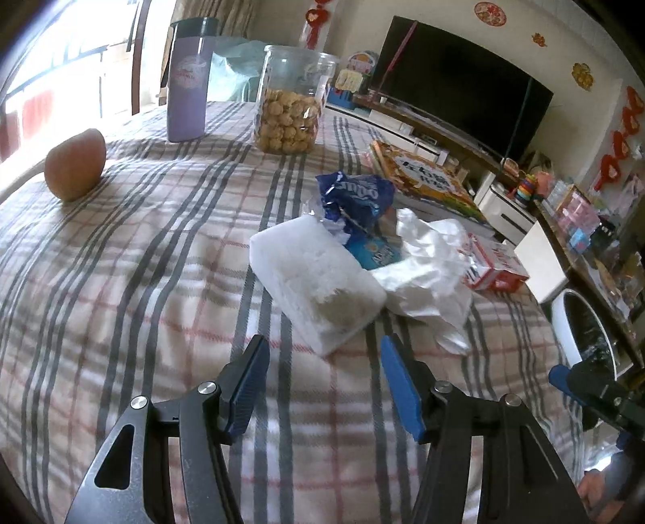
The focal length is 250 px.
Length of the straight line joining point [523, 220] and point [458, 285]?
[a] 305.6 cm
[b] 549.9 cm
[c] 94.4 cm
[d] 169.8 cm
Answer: d
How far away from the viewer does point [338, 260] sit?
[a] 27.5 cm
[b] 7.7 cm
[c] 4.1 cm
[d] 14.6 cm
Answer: d
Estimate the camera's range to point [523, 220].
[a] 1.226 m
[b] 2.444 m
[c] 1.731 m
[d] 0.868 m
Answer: a
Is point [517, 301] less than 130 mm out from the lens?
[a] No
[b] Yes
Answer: a
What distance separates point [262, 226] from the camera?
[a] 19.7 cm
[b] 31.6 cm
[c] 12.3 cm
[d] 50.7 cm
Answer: a
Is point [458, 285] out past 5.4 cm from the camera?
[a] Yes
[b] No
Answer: a
